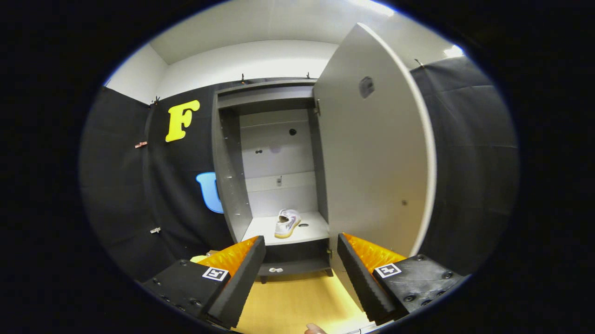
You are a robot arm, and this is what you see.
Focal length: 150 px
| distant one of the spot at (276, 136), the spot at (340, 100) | the spot at (276, 136) |
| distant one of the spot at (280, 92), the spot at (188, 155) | the spot at (188, 155) |
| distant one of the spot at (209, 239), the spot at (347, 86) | the spot at (209, 239) |
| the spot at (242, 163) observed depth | 69.4 cm |
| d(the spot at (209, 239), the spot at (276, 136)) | 79.9 cm |
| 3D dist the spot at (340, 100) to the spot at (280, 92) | 23.3 cm |
